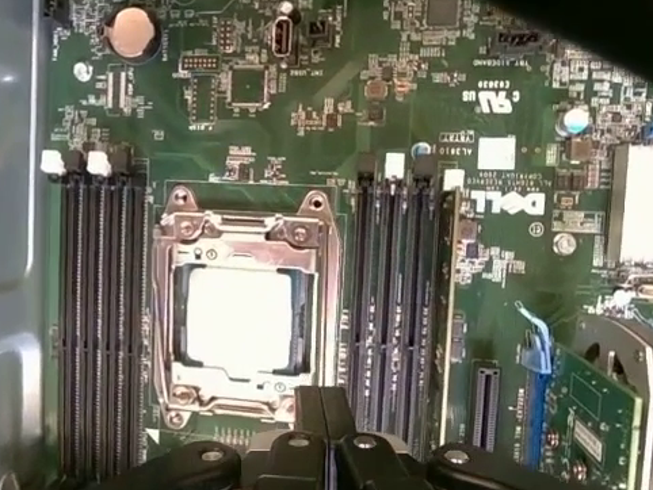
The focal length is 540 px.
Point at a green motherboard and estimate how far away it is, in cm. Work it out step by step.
Position in the image: (348, 122)
Opposite edges: (48, 202), (610, 243)
Size in the image = sqrt((610 - 48)^2 + (243 - 202)^2) = 563 px
Physical size ≈ 22.4 cm
Depth = focal length * physical size / size in the image = 540 * 22.4 / 563 = 21.5 cm
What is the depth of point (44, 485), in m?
0.234
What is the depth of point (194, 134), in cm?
21.9
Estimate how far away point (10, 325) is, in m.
0.219
